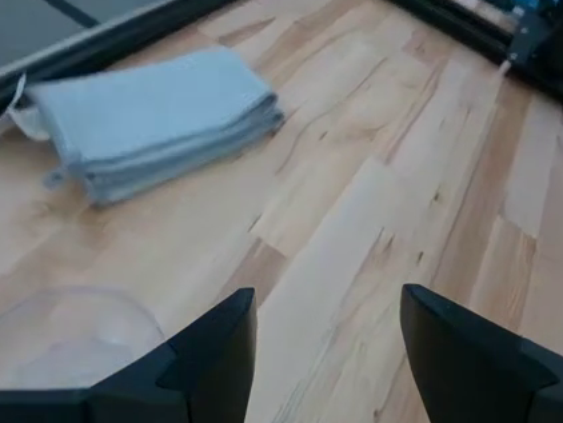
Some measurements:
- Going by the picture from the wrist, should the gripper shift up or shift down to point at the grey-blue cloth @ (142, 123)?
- Up.
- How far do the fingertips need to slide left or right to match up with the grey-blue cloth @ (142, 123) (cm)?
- Left 11.8 cm.
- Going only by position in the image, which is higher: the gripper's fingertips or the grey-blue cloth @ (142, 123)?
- The grey-blue cloth @ (142, 123).
